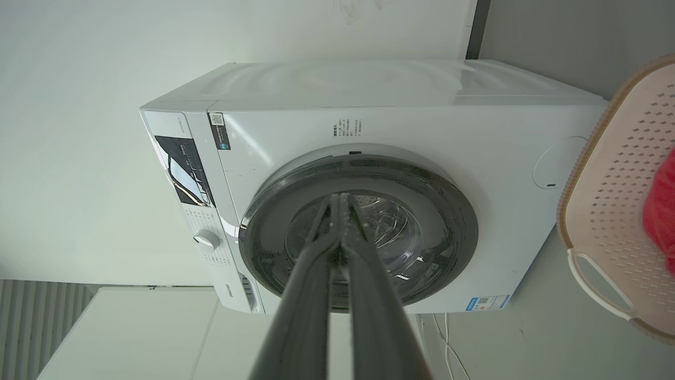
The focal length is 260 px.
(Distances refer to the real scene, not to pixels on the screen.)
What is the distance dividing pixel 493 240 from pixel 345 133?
45.0cm

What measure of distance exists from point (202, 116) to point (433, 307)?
30.23 inches

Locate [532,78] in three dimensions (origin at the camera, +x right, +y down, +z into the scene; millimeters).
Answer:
(465, -256, 604)

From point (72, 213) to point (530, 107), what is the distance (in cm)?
200.7

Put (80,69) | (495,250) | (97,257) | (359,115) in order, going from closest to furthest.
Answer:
1. (359,115)
2. (495,250)
3. (80,69)
4. (97,257)

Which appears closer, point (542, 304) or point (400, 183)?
point (400, 183)

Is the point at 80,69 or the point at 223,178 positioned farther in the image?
the point at 80,69

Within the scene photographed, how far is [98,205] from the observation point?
1.329 meters

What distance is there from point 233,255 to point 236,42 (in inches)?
30.46

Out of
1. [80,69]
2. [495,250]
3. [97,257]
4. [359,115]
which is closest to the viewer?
[359,115]

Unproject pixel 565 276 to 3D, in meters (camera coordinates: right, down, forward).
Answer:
(0.540, 0.211, 0.595)

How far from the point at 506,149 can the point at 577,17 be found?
371 mm

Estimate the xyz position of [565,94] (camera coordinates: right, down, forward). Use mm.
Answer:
(432, -175, 477)

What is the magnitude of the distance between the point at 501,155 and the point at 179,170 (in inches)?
24.67

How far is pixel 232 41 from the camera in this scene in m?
0.950

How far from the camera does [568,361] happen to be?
585mm

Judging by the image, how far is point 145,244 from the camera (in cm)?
148.0

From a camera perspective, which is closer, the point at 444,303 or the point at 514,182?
the point at 514,182

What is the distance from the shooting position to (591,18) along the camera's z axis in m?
0.503

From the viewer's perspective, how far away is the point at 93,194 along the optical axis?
129.1 cm

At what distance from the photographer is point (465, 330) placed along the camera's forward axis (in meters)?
1.112

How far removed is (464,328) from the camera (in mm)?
1122

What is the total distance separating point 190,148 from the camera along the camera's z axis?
1.570 feet
